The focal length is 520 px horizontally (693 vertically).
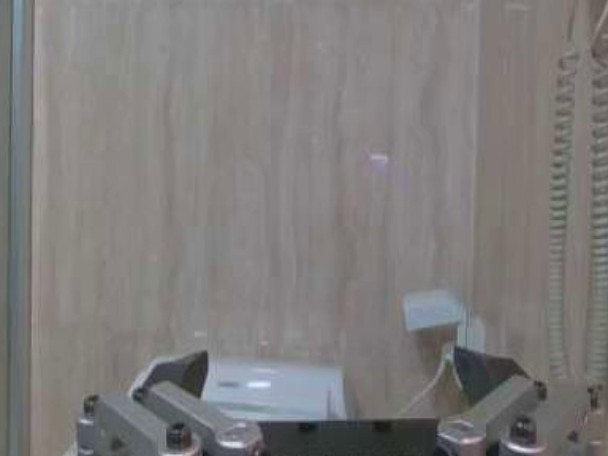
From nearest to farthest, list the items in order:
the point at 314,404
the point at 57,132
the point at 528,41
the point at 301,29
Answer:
the point at 528,41 → the point at 314,404 → the point at 301,29 → the point at 57,132

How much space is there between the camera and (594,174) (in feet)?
1.550

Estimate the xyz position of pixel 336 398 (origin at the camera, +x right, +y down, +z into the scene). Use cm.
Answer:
(6.1, 23.8, 96.9)

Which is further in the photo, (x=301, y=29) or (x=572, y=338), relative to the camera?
(x=301, y=29)

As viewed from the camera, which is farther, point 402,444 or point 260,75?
point 260,75

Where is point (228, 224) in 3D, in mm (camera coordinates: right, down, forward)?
(-177, -9, 1217)

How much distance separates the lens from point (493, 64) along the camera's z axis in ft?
3.239

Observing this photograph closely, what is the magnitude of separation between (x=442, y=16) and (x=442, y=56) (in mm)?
66

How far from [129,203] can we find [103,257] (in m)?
0.120

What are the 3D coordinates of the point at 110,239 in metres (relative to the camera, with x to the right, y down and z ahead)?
(-0.473, 0.020, 1.260)

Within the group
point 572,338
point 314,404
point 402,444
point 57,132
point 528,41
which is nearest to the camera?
point 402,444

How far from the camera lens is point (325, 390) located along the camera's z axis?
3.170ft

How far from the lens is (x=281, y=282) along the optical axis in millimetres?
1206

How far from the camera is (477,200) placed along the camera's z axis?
1.108m

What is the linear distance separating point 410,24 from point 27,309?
1066 millimetres

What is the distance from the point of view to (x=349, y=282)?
3.882ft

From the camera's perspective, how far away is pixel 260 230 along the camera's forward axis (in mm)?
1208

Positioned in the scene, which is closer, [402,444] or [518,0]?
[402,444]

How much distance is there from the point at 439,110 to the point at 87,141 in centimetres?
84.2

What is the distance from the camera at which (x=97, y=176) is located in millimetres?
1259

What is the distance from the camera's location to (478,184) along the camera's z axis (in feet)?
3.588

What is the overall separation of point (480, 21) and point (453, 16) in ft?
0.193

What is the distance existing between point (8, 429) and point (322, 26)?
3.446 feet
